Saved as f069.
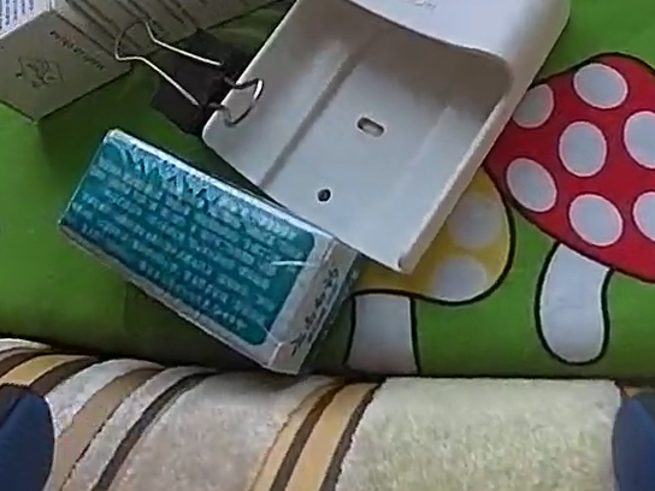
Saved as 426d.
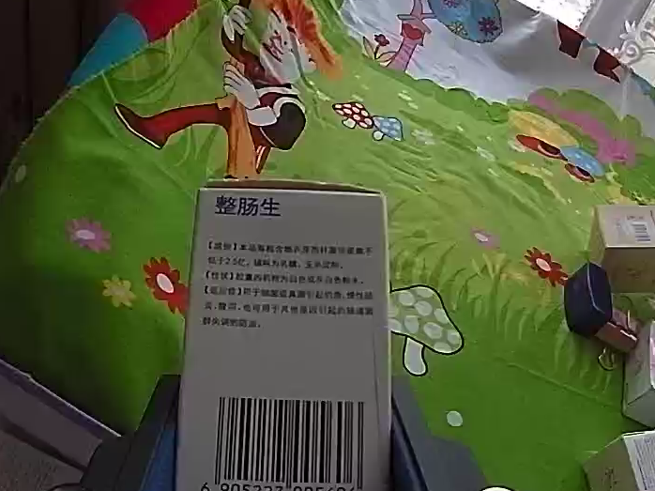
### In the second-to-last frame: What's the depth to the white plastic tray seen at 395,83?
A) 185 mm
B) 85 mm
A

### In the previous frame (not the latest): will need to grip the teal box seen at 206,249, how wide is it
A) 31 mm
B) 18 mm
A

